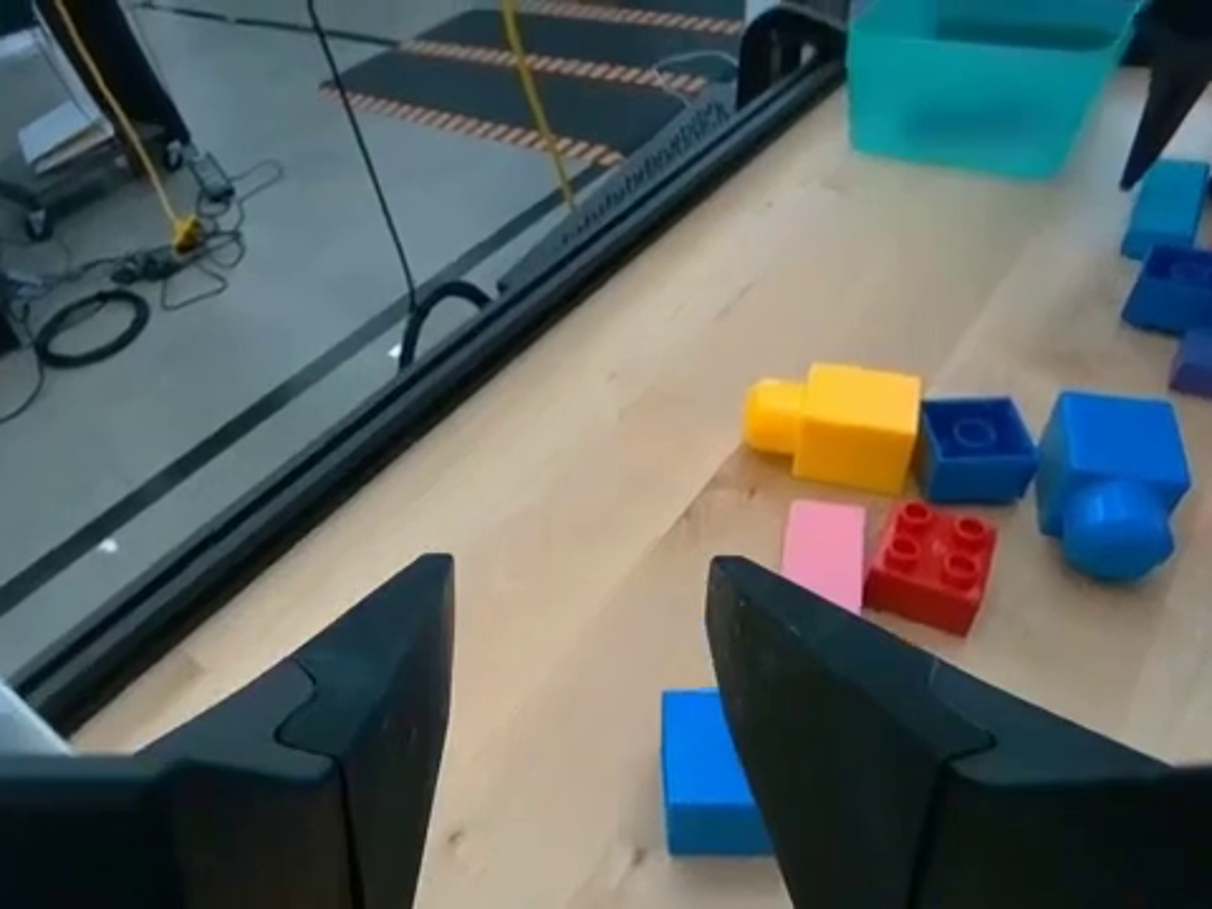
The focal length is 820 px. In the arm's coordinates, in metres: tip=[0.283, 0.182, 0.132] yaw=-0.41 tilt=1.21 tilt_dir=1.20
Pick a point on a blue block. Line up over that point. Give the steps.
Blue block: at (700, 771)
Going straight down, the gripper lands: below the image
Offset right in the image ≈ 0.026 m
Offset up in the image ≈ 0.031 m
Image right, in the arm's axes = (cos(yaw), sin(yaw)) = (cos(-0.41), sin(-0.41)) = (0.917, -0.399)
Image up, in the arm's axes = (-sin(yaw), cos(yaw)) = (0.399, 0.917)
Move = offset right · image right + offset up · image up = 0.026 · (0.917, -0.399) + 0.031 · (0.399, 0.917) = (0.036, 0.018) m
New position = tip + move = (0.283, 0.182) + (0.036, 0.018) = (0.319, 0.200) m
Length of the move = √(0.036² + 0.018²) = 0.040 m
Already lined up (within 0.02 m)? 0.040 ≥ 0.02, so no
